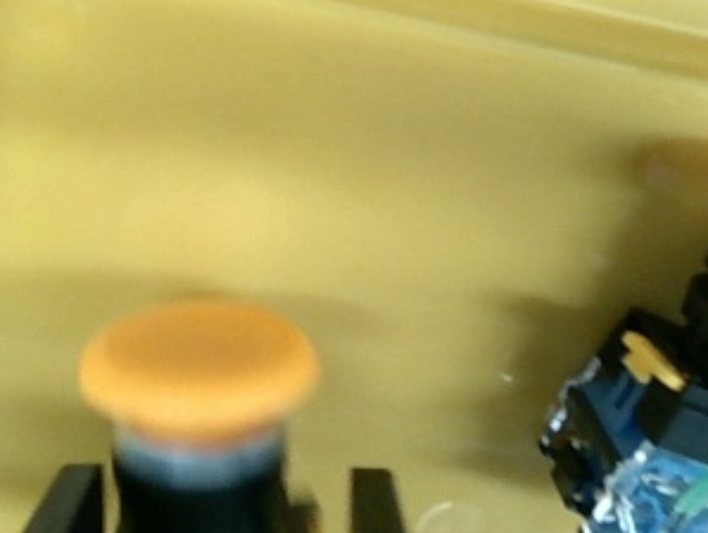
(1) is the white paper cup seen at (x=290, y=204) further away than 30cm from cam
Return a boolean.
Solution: not visible
(2) How far from the camera would you say the point at (x=433, y=177) is? A rough figure will do.
Solution: approximately 17cm
(3) is the point at (x=545, y=127) closer than 8cm to the camera
Return a boolean.
Solution: false
